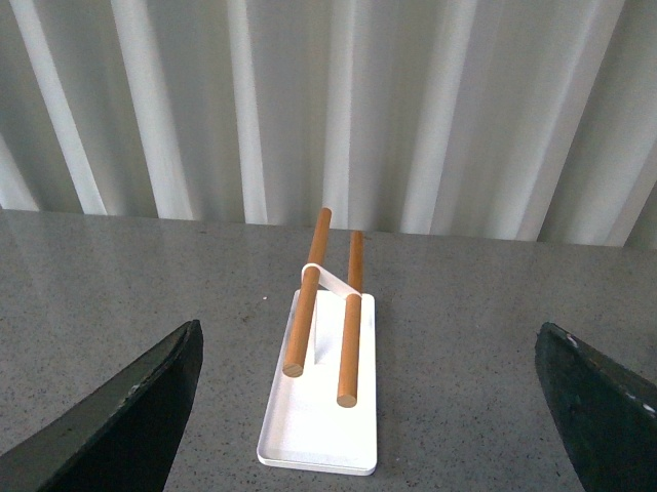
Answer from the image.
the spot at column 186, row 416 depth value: 9.1 centimetres
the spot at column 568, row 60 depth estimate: 55.1 centimetres
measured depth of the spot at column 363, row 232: 72.2 centimetres
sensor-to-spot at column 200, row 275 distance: 58.9 centimetres
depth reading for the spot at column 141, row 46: 56.0 centimetres
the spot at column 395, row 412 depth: 40.0 centimetres
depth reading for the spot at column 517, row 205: 67.2 centimetres
